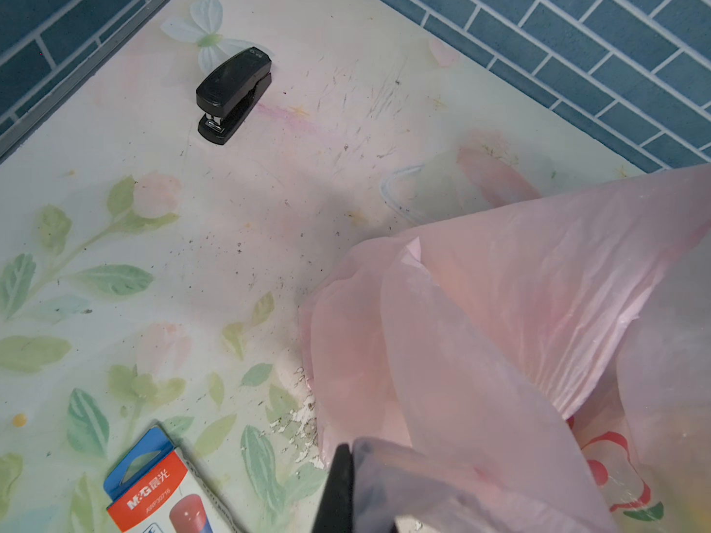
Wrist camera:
Input: Before I do anything, I need to know how wide the black stapler at pixel (228,92) is.
Output: 54 mm.
Input: how long is the thing, the black stapler at pixel (228,92)
Output: 105 mm.
